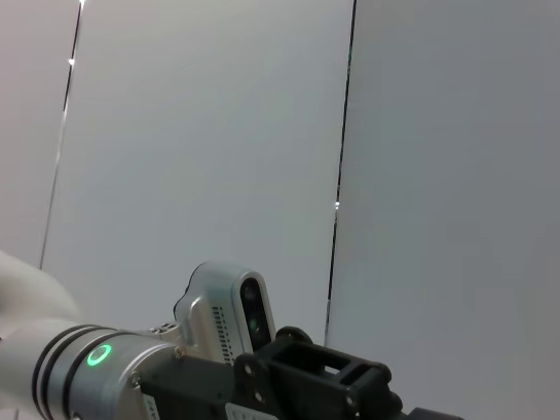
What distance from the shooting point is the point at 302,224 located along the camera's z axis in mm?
910

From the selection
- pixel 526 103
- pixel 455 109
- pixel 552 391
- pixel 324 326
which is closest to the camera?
pixel 552 391

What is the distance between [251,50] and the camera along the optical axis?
893 millimetres

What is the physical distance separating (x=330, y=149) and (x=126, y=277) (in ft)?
1.17

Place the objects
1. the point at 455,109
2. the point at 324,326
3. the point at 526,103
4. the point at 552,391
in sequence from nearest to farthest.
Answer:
the point at 552,391
the point at 526,103
the point at 455,109
the point at 324,326

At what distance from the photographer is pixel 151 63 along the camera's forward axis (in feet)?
2.71

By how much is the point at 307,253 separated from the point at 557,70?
1.358 ft

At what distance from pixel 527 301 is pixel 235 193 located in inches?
15.95

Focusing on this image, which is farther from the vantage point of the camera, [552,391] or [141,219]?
[141,219]

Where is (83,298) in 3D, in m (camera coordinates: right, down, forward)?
(-0.239, 0.108, 0.767)

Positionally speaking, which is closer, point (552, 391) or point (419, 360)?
point (552, 391)

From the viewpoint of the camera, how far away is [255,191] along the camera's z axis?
2.886 feet

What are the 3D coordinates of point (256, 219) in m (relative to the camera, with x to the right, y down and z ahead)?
(-0.033, 0.013, 0.877)

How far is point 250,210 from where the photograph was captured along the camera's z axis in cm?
87.3

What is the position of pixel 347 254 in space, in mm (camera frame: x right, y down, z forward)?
(98, 64, 900)

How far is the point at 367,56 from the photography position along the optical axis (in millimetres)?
940

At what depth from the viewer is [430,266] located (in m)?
0.76

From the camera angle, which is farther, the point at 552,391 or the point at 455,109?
the point at 455,109

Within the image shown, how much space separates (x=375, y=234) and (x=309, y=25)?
13.28 inches

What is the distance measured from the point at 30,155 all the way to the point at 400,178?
46.6 cm

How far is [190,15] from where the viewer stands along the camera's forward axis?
0.85 m

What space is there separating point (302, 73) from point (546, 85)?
371 millimetres

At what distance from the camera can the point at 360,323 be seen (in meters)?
0.85
